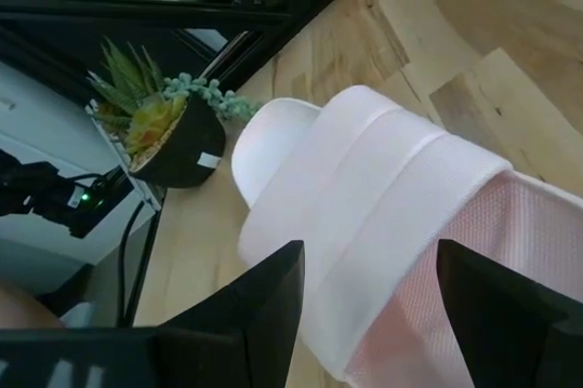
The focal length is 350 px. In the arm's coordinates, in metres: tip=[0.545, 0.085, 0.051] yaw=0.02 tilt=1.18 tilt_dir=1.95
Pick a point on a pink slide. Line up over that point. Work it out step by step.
Pink slide: pixel (422, 215)
Where the gripper would land: (379, 255)
Error right in the picture: about 0.017 m
Error up in the picture: about 0.007 m
Picture right, in the arm's axes = (cos(yaw), sin(yaw)) = (cos(0.02), sin(0.02)) = (1.000, 0.020)
Picture up, in the arm's axes = (-sin(yaw), cos(yaw)) = (-0.020, 1.000)
Move = error right * picture right + error up * picture up = 0.017 * (1.000, 0.020) + 0.007 * (-0.020, 1.000) = (0.017, 0.007) m
Target = tip + move = (0.545, 0.085) + (0.017, 0.007) = (0.562, 0.092) m
Length of the move = sqrt(0.017^2 + 0.007^2) = 0.018 m
Lined up before the move (within 0.02 m)? 0.018 < 0.02, so yes
